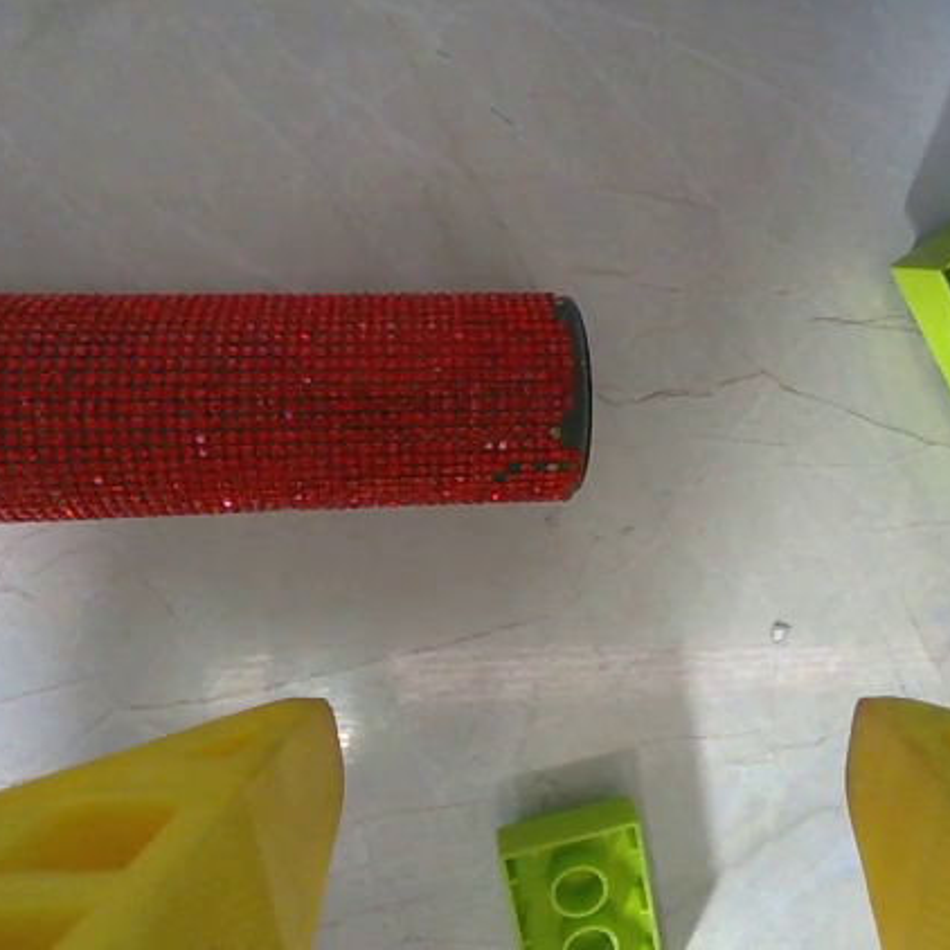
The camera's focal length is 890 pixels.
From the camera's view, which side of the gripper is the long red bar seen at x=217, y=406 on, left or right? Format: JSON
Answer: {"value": "left"}
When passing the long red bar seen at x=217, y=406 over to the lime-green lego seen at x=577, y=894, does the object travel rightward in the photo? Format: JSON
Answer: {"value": "yes"}
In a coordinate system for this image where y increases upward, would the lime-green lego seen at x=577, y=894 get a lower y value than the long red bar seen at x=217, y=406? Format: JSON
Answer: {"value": "yes"}
